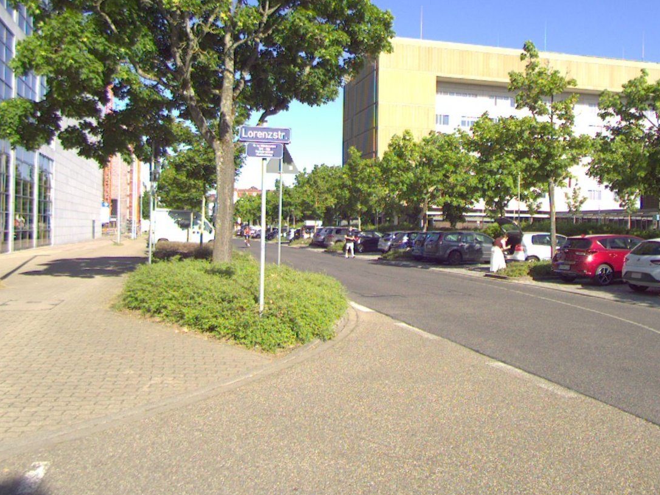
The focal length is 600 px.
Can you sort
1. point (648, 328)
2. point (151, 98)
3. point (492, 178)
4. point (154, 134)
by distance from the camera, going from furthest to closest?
1. point (492, 178)
2. point (154, 134)
3. point (151, 98)
4. point (648, 328)

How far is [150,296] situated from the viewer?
9182 millimetres

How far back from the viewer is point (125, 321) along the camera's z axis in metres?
8.46

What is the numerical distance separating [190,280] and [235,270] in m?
2.10

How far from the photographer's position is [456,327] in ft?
29.9

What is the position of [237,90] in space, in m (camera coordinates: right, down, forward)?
(-2.22, -3.63, 14.22)

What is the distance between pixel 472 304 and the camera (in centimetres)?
1176

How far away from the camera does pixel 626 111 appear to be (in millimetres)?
27828

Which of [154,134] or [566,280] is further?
[566,280]

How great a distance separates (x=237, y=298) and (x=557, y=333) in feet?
15.2

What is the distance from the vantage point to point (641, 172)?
27927mm

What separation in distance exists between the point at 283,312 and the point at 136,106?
6896mm

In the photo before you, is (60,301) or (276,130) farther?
(60,301)

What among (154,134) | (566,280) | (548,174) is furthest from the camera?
(548,174)

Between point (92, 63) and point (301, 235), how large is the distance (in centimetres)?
4680

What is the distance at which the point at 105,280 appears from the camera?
13.6 metres

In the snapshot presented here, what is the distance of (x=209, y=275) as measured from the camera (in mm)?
9706

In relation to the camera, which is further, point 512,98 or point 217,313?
point 512,98

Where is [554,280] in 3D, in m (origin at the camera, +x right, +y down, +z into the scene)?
(6.61, 0.94, 17.80)

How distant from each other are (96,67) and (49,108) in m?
3.14

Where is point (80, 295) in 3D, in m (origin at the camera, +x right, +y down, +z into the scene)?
(-4.40, 0.81, 10.60)

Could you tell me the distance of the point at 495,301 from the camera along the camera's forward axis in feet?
40.6

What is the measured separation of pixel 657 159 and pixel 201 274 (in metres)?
24.4
